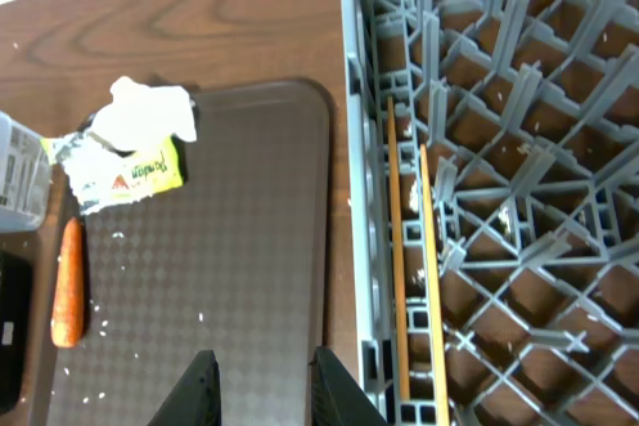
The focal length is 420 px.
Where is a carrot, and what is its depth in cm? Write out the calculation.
Location: (70, 295)
Edges: (66, 347), (73, 218)
Size in the image = √((73 - 66)² + (347 - 218)²) = 129 px
Real size ≈ 13.5 cm
Distance = focal length · real size / size in the image = 420 · 13.5 / 129 = 44.0 cm
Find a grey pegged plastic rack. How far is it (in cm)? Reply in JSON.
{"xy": [544, 249], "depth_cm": 24.6}
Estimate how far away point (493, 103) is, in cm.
33.8
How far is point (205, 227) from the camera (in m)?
0.408
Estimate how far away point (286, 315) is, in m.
0.362
